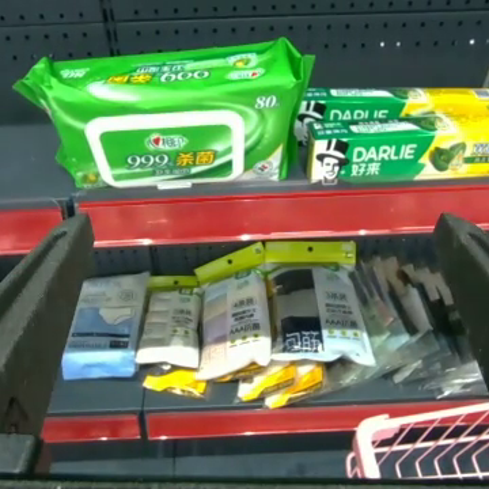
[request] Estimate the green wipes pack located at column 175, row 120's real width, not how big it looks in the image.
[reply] approx. 10.3 centimetres
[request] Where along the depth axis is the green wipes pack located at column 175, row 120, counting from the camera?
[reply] approx. 32.1 centimetres
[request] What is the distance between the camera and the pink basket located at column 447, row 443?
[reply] approx. 80.7 centimetres
